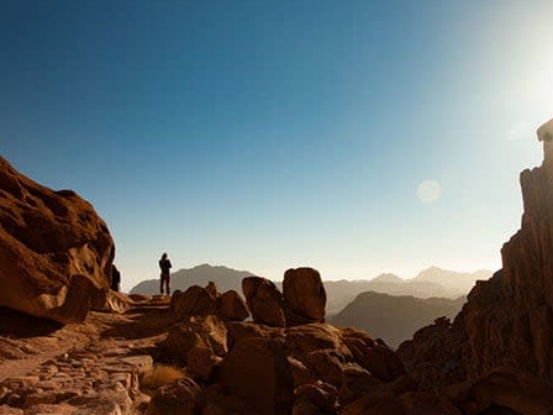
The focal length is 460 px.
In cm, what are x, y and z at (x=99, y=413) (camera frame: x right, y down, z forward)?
(-195, 233, 537)

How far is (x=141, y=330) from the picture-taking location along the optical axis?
1494cm

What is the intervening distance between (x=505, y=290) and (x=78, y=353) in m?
36.1

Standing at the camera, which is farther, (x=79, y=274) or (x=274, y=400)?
(x=79, y=274)

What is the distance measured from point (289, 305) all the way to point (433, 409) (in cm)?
1331

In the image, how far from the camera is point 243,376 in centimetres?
810

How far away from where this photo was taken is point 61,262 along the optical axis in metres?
13.7

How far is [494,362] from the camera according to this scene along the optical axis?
108ft

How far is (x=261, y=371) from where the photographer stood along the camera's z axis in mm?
8010

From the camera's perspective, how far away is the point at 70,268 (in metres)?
13.9

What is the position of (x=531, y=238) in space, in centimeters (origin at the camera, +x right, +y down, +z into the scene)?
(1946, 242, 3317)

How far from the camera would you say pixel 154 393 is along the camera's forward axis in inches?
293

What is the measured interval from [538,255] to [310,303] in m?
21.9

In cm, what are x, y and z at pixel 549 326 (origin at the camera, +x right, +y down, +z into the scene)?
(1770, 771, 2770)

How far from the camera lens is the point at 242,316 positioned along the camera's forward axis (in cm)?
1679

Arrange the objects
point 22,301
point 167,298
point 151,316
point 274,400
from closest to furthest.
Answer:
point 274,400 → point 22,301 → point 151,316 → point 167,298

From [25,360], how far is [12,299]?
210 cm

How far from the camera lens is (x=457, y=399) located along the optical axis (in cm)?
806

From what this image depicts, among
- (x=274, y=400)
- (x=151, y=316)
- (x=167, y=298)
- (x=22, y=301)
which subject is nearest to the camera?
(x=274, y=400)

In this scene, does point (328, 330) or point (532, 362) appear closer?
point (328, 330)

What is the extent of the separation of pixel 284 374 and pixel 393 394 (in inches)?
87.6

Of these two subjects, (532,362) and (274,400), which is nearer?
(274,400)

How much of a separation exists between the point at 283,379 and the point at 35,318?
755cm
